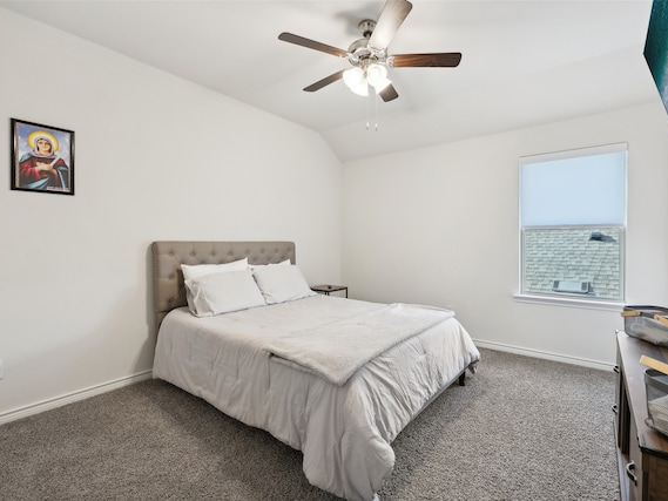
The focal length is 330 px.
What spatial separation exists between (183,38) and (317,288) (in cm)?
294

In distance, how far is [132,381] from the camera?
2.92 m

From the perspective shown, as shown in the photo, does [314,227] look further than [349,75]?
Yes

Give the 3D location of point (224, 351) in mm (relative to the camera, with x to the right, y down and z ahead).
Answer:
(-729, 680, 2229)

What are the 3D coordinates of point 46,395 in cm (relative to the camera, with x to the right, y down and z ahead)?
(-211, 107, 249)

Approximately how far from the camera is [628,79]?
259cm

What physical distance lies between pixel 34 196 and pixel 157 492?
2.15 meters

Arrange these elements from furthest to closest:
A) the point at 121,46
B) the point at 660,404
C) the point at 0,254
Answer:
the point at 121,46, the point at 0,254, the point at 660,404

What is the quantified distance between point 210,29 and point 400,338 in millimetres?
2564

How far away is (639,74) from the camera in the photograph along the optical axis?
8.33 ft

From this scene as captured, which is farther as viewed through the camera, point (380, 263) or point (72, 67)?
point (380, 263)

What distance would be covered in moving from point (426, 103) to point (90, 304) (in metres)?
3.64

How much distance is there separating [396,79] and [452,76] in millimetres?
509

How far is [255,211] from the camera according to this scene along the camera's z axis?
384cm

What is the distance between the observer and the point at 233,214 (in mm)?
3616

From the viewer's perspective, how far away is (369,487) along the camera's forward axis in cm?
142

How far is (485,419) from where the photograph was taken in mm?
2193

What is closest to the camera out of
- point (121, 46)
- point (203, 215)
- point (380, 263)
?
point (121, 46)

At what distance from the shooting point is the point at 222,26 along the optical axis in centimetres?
237

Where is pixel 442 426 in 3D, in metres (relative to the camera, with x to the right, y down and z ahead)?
(0.72, 1.16, 2.12)

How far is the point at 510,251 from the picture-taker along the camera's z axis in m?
3.49

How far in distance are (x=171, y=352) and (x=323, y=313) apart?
1.26m

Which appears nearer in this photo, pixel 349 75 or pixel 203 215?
pixel 349 75
